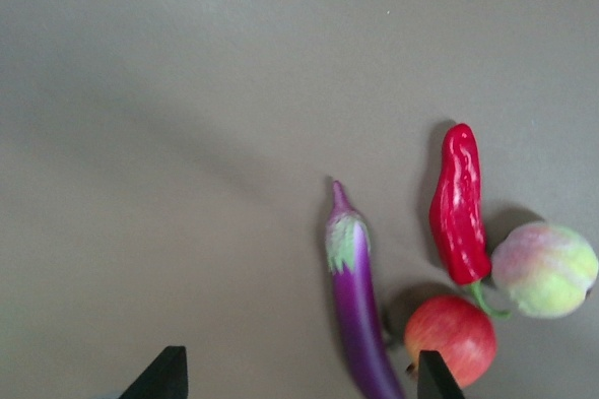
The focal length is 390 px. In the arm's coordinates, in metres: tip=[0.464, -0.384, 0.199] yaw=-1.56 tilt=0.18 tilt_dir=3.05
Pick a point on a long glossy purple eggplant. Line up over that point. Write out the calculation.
Long glossy purple eggplant: at (346, 239)
Spot straight below the gripper: (320, 232)
Error right in the image ≈ 0.023 m
Error up in the image ≈ 0.004 m
Image right, in the arm's axes = (cos(yaw), sin(yaw)) = (cos(-1.56), sin(-1.56)) = (0.011, -1.000)
Image up, in the arm's axes = (-sin(yaw), cos(yaw)) = (1.000, 0.011)
Move = error right × image right + error up × image up = 0.023 × (0.011, -1.000) + 0.004 × (1.000, 0.011) = (0.004, -0.023) m
New position = tip + move = (0.464, -0.384) + (0.004, -0.023) = (0.468, -0.407) m
Length of the move = √(0.004² + (-0.023)²) = 0.023 m
Lined up before moving (within 0.02 m)? 0.023 ≥ 0.02, so no
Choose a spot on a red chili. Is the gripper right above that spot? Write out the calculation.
Red chili: at (454, 213)
Spot straight below the gripper: (320, 232)
Error right in the image ≈ 0.111 m
Error up in the image ≈ 0.024 m
Image right, in the arm's axes = (cos(yaw), sin(yaw)) = (cos(-1.56), sin(-1.56)) = (0.011, -1.000)
Image up, in the arm's axes = (-sin(yaw), cos(yaw)) = (1.000, 0.011)
Move = error right × image right + error up × image up = 0.111 × (0.011, -1.000) + 0.024 × (1.000, 0.011) = (0.025, -0.111) m
New position = tip + move = (0.464, -0.384) + (0.025, -0.111) = (0.489, -0.495) m
Length of the move = √(0.025² + (-0.111)²) = 0.114 m
Lined up (within 0.02 m)? 0.114 ≥ 0.02, so no
